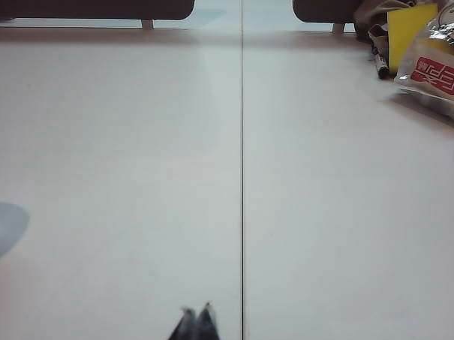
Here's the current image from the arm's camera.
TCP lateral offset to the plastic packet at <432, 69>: 24.9 cm right.
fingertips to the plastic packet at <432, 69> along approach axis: 37.2 cm.
